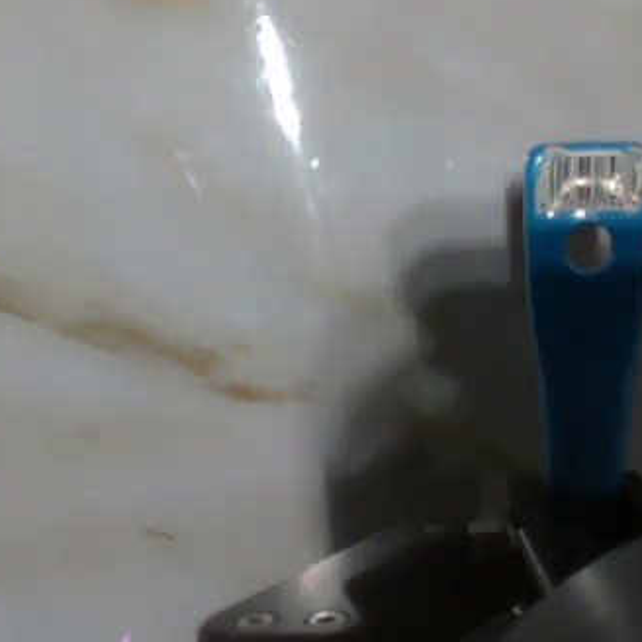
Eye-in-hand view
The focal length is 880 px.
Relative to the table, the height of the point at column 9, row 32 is 0.000 metres.
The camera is 0.244 metres above the table.
